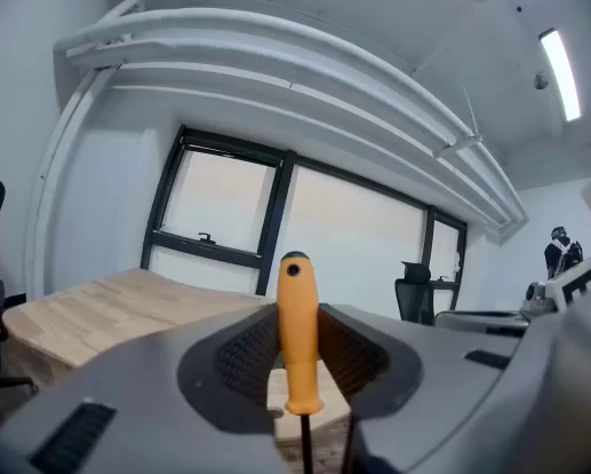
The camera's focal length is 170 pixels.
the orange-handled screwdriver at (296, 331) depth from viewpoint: 108 millimetres
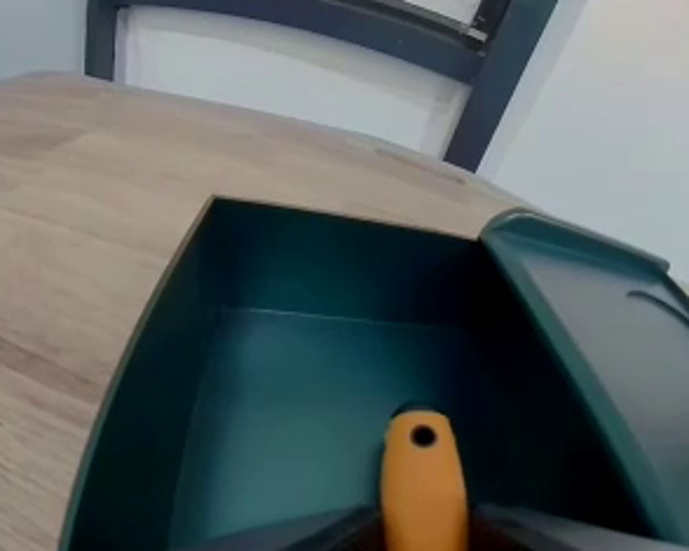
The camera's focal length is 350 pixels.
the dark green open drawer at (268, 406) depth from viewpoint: 128 millimetres
